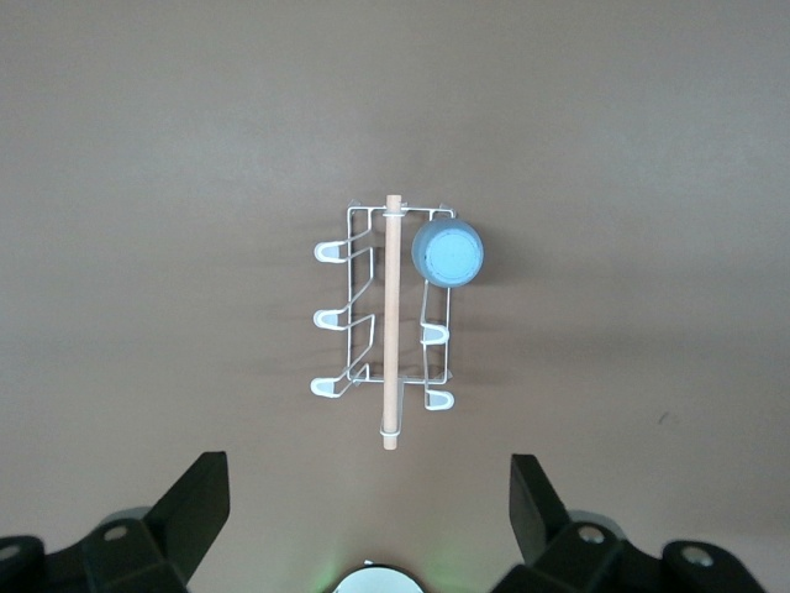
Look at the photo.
How wide is the cup seen at 447,250 from the gripper's point of view?
0.074 metres
Q: distance between the cup seen at 447,250 and the holder seen at 391,323?
0.086 metres
What's the distance from my viewpoint to the cup seen at 447,250?
0.449 metres
